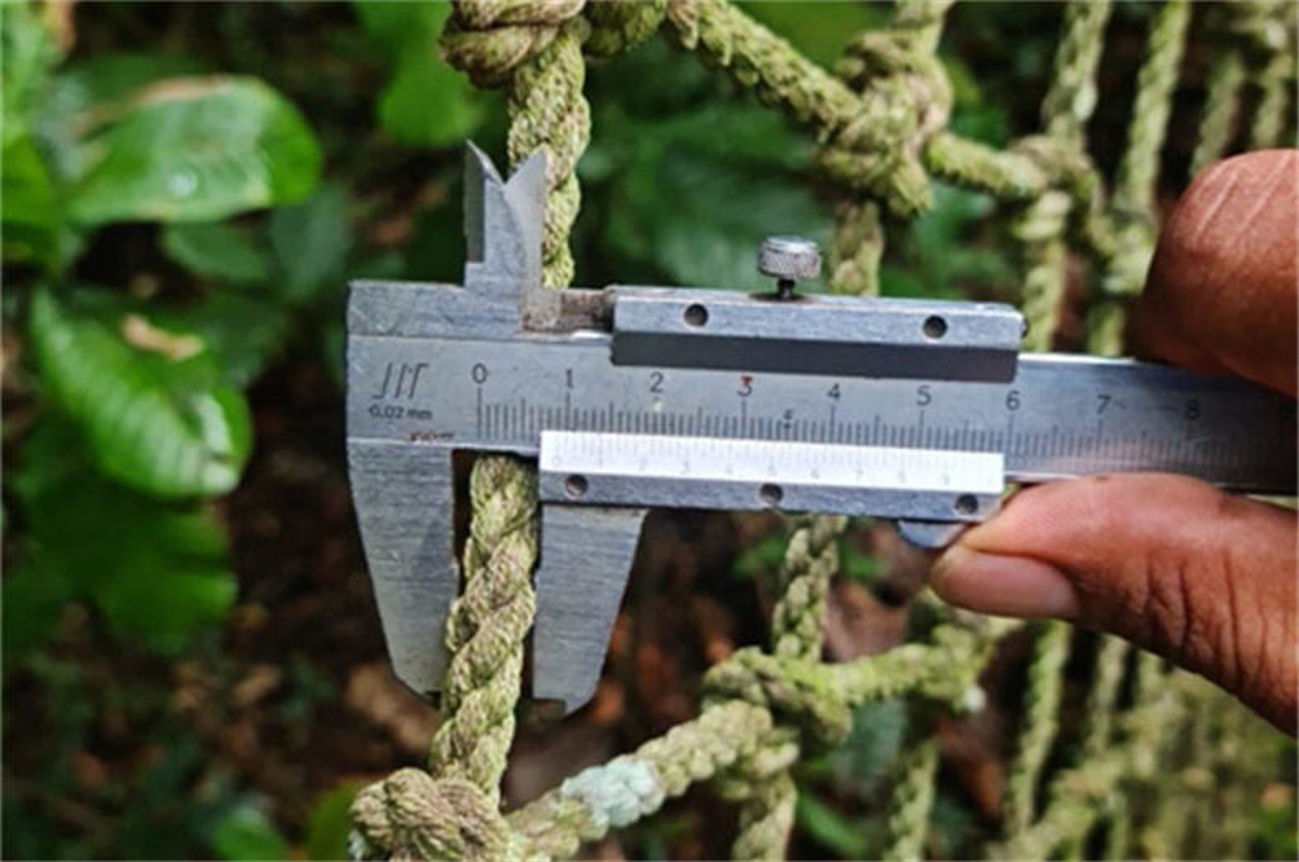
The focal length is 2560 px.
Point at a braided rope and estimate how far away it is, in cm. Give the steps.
Position in the image: (489, 626)
Endpoints: (472, 781), (509, 458)
Apparent span = √((509 − 472)² + (781 − 458)²) = 325 px
Physical span ≈ 3.7 cm
Depth = focal length × physical span ÷ apparent span = 2560 × 3.7 ÷ 325 = 29.1 cm
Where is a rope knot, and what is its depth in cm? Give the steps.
Position in the image: (895, 123)
Endpoints: (890, 210), (898, 30)
Apparent span = √((898 − 890)² + (210 − 30)²) = 180 px
Physical span ≈ 2.5 cm
Depth = focal length × physical span ÷ apparent span = 2560 × 2.5 ÷ 180 = 35.6 cm
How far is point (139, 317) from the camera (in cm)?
48.8
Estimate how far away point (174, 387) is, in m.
0.46
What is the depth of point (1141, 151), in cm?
42.4
